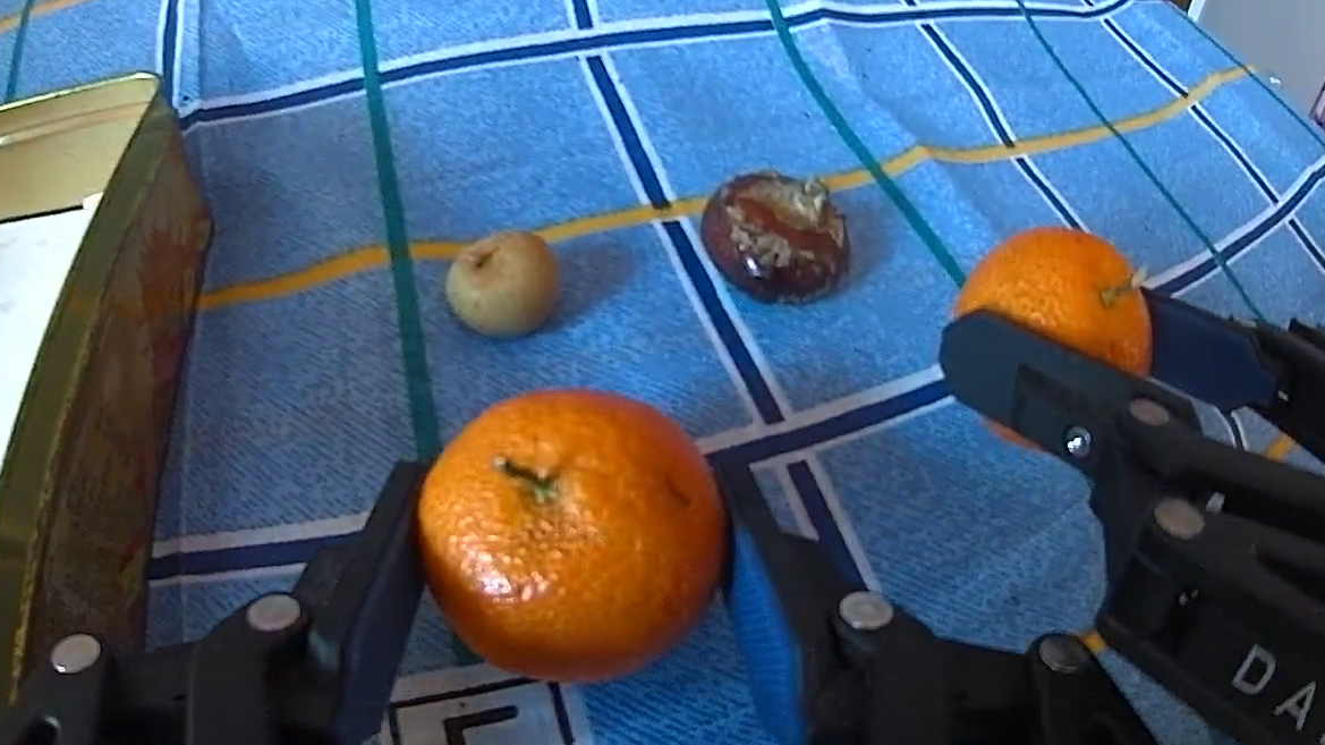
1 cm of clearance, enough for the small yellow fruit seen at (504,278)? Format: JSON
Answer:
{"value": false}
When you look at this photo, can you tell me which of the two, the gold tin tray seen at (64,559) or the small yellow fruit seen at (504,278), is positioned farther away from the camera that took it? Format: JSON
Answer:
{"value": "small yellow fruit"}
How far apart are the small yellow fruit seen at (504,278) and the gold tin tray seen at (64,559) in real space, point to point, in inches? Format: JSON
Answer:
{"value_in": 4.4}
